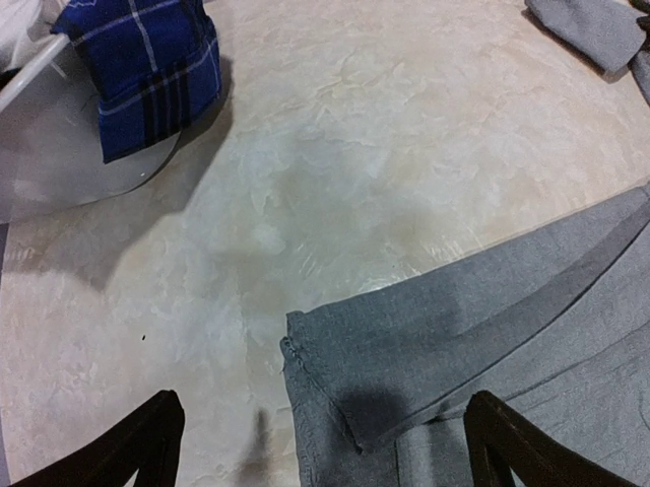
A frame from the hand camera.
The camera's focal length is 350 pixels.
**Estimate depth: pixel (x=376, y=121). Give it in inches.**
It's about 9.6 inches away.

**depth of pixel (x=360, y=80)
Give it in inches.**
I'd say 10.2 inches.

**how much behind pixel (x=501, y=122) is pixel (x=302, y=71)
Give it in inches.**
Close to 1.7 inches.

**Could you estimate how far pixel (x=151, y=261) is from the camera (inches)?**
Pixel (x=151, y=261) sits about 9.1 inches away.

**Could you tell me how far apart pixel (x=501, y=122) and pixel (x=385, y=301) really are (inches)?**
Roughly 6.4 inches.

